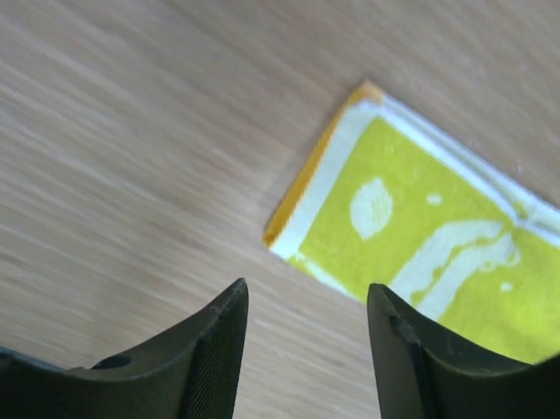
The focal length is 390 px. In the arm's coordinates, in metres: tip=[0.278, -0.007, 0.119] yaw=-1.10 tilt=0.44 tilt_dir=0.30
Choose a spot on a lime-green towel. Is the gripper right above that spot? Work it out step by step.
Lime-green towel: pixel (391, 204)
Where the gripper would land: (298, 196)
Error right in the picture ≈ 0.060 m
Error up in the picture ≈ -0.009 m
Picture right, in the arm's axes = (cos(yaw), sin(yaw)) = (cos(-1.10), sin(-1.10)) = (0.454, -0.891)
Picture up, in the arm's axes = (-sin(yaw), cos(yaw)) = (0.891, 0.454)
Move = error right · picture right + error up · picture up = 0.060 · (0.454, -0.891) + (-0.009) · (0.891, 0.454) = (0.019, -0.058) m
Goal = tip + move = (0.278, -0.007) + (0.019, -0.058) = (0.297, -0.065) m
Distance to move = √(0.019² + (-0.058)²) = 0.061 m
Lined up (within 0.02 m)? 0.061 ≥ 0.02, so no
